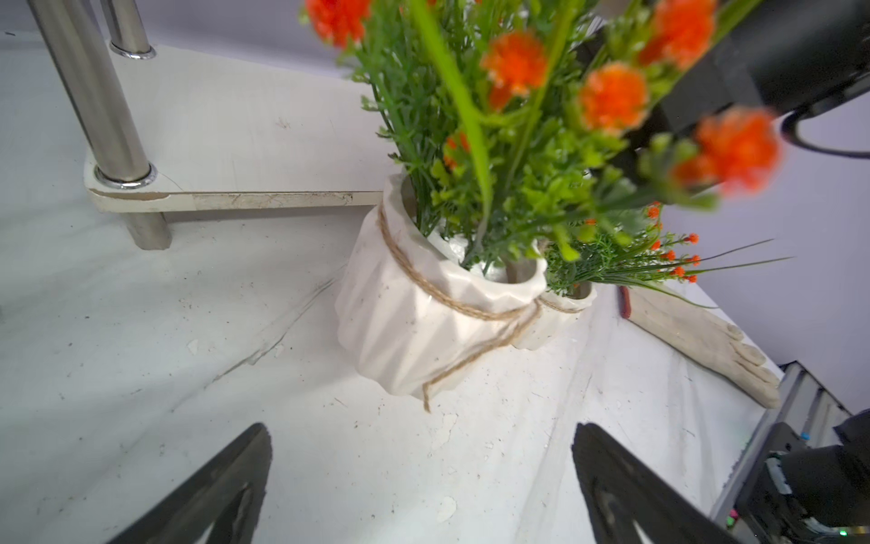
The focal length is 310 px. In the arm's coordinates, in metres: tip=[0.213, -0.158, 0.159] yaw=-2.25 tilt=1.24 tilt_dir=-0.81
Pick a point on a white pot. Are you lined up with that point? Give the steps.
White pot: pixel (406, 337)
Going straight down, the gripper lands at: (348, 506)
Gap right in the picture ≈ -0.003 m
Gap up in the picture ≈ 0.044 m
Picture right, in the arm's axes = (cos(yaw), sin(yaw)) = (cos(-2.25), sin(-2.25)) = (-0.628, -0.778)
Picture up, in the arm's axes = (-sin(yaw), cos(yaw)) = (0.778, -0.628)
Move = gap right · picture right + gap up · picture up = -0.003 · (-0.628, -0.778) + 0.044 · (0.778, -0.628) = (0.036, -0.025) m
New position = tip + move = (0.213, -0.158) + (0.036, -0.025) = (0.249, -0.183) m
Length of the move = √(0.036² + (-0.025)²) = 0.044 m
Lined up (within 0.02 m)? 0.044 ≥ 0.02, so no
